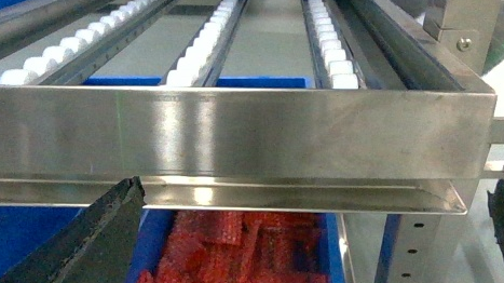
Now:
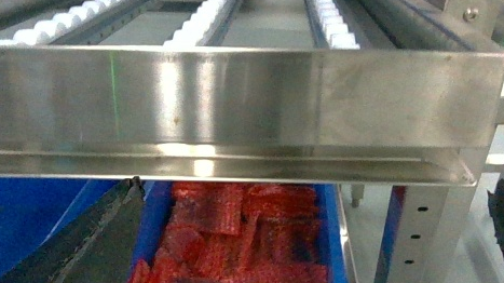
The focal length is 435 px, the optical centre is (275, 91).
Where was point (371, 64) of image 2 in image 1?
[367, 103]
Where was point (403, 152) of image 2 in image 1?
[397, 182]
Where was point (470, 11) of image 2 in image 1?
[463, 40]
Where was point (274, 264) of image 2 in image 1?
[275, 274]
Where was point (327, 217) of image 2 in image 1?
[327, 227]
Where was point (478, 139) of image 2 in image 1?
[469, 172]
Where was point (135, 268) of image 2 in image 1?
[139, 279]
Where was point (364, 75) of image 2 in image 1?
[359, 113]
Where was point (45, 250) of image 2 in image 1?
on the gripper
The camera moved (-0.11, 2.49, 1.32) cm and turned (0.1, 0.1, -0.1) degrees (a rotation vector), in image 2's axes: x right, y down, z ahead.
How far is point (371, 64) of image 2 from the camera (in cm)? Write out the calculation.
Same point in image 1: (367, 103)
Lens distortion: small
With the camera's turn undone = (367, 103) rotated by (-0.1, -0.1, 0.1) degrees = (366, 104)
Disparity in y = 104 − 64 = 40 px
Pixels from centre = 104 − 91 = 13 px
Depth = (focal length × move down − pixels from centre × move ahead) / disparity = (435 × 2.49 − 13 × 1.32) / 40 = (1083.15 − 17.16) / 40 = 1065.99 / 40 = 26.6 cm
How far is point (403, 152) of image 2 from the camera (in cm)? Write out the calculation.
Same point in image 1: (397, 182)
Lens distortion: small
With the camera's turn undone = (397, 182) rotated by (-0.1, -0.1, 0.1) degrees = (396, 183)
Disparity in y = 183 − 152 = 31 px
Pixels from centre = 183 − 91 = 92 px
Depth = (focal length × move down − pixels from centre × move ahead) / disparity = (435 × 2.49 − 92 × 1.32) / 31 = (1083.15 − 121.44) / 31 = 961.71 / 31 = 31.0 cm
